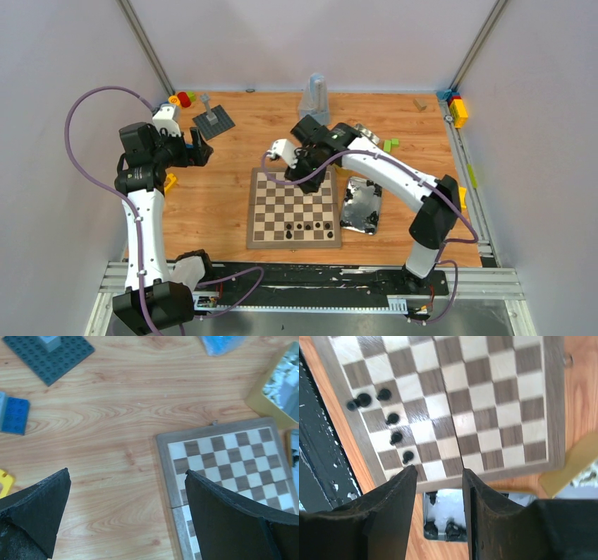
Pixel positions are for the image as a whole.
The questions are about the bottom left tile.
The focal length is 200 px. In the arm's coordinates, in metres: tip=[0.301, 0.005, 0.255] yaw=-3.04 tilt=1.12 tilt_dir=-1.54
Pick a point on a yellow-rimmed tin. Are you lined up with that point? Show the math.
Yellow-rimmed tin: pixel (264, 406)
Where the gripper would land if lowered vertically: (107, 486)
Error right in the image ~ 0.344 m
Error up in the image ~ 0.184 m
Image right, in the arm's axes = (cos(yaw), sin(yaw)) = (cos(-3.04), sin(-3.04)) = (-0.995, -0.101)
Image up, in the arm's axes = (-sin(yaw), cos(yaw)) = (0.101, -0.995)
Move = error right * image right + error up * image up = 0.344 * (-0.995, -0.101) + 0.184 * (0.101, -0.995) = (-0.324, -0.218) m
Target = tip + move = (0.301, 0.005) + (-0.324, -0.218) = (-0.023, -0.213) m
Distance to move = sqrt((-0.324)**2 + (-0.218)**2) = 0.391 m
Lined up (within 0.02 m)? 0.391 >= 0.02, so no
